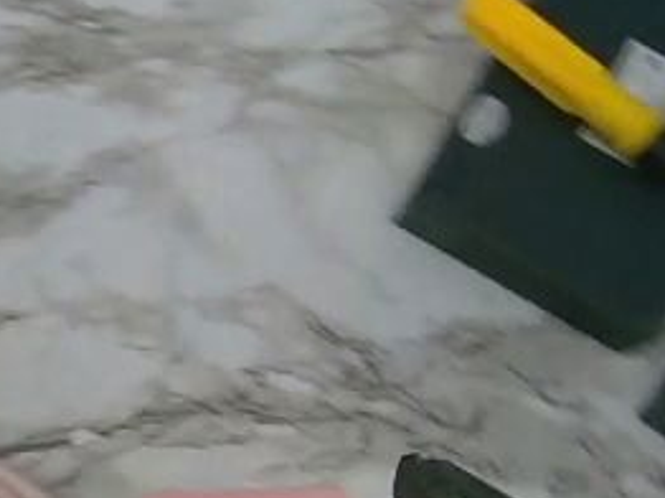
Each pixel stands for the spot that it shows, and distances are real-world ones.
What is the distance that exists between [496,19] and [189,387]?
173 mm

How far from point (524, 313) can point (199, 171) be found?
0.135 m

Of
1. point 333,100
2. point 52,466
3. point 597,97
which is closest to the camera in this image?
point 52,466

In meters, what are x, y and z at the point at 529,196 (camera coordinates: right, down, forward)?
(0.069, -0.018, 0.381)

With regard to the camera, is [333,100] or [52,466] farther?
[333,100]

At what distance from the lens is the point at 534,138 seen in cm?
38.8

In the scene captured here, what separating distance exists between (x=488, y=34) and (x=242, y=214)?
0.110 meters

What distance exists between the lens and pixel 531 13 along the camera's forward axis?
0.385 metres

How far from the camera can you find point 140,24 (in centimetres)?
40.3

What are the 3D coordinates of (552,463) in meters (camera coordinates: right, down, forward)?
(0.079, 0.079, 0.378)

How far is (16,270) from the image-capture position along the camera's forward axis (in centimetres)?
36.4

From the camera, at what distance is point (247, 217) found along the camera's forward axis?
1.267 feet

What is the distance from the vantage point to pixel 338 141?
0.402 meters

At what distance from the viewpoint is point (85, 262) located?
369mm

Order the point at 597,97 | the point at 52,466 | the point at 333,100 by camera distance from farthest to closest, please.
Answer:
the point at 333,100 > the point at 597,97 > the point at 52,466

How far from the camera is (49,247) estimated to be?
1.209 feet

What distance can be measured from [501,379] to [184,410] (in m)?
0.119

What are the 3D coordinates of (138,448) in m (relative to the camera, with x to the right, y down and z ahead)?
(-0.070, 0.072, 0.352)

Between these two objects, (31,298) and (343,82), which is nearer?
(31,298)

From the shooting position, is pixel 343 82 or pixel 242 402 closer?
pixel 242 402

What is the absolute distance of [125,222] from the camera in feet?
1.237

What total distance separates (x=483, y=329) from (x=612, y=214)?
0.061 metres
